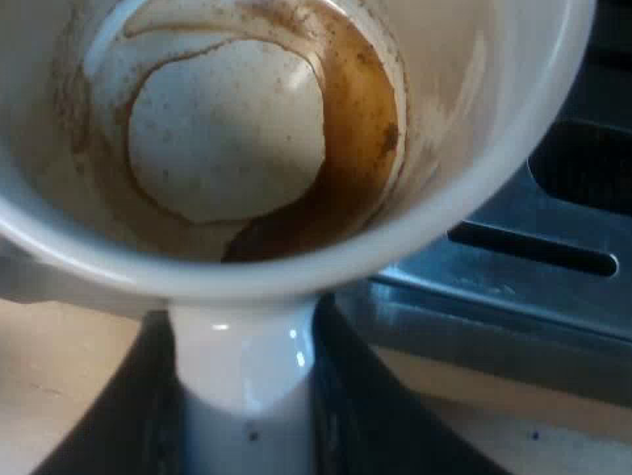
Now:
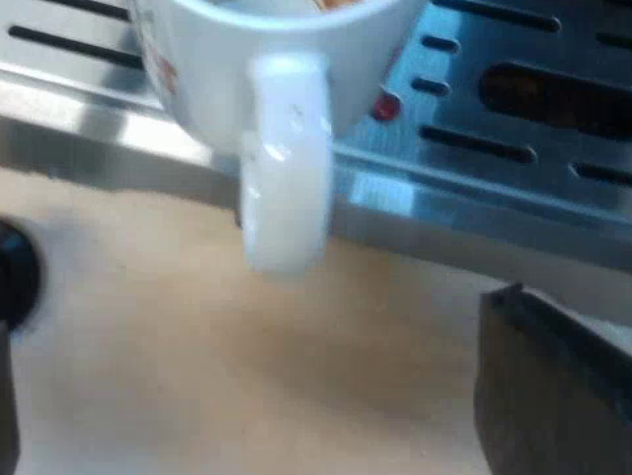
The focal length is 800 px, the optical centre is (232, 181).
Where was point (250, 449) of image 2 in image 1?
out of view
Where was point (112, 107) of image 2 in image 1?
hidden
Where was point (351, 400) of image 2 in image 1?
out of view
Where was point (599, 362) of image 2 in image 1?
on the gripper
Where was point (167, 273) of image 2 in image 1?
hidden
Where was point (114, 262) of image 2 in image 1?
[38, 388]
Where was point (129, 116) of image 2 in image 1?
hidden
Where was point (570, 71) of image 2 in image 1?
out of view
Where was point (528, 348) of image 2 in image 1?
on the gripper
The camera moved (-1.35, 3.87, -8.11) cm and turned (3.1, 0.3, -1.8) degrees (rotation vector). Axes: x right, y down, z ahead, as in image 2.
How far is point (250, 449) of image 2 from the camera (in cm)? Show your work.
Match in image 1: out of view, so can't triangulate
Depth ≈ 28.7 cm
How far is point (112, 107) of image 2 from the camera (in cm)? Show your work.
Match in image 1: hidden, so can't triangulate
Depth ≈ 26.7 cm
